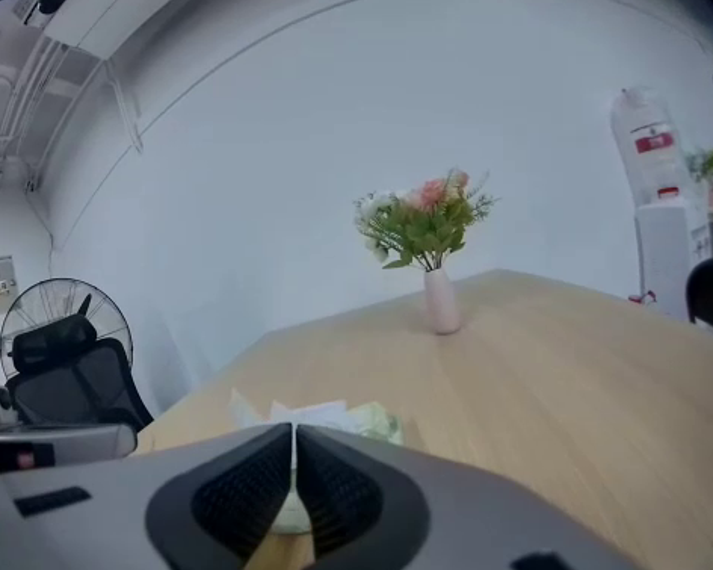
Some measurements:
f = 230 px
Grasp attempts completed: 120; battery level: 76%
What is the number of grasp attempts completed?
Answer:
120 grasp attempts
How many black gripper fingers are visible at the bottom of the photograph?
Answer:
Two
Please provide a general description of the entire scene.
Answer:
The photograph shows a light wooden table against a pale wall, with a pink vase of artificial-looking flowers on it and a pale green pack with white tissues near the gripper. A black office chair and a large fan are on the left, while a white water dispenser with a bottle is on the right. Part of a grey and black gripper occupies the foreground.
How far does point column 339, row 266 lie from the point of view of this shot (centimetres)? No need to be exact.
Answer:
Approximately 90 centimeters.
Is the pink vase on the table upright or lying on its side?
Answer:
Upright
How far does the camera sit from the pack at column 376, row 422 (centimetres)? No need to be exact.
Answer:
The depth is 17 centimeters.
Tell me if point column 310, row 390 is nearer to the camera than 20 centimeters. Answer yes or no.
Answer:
No.
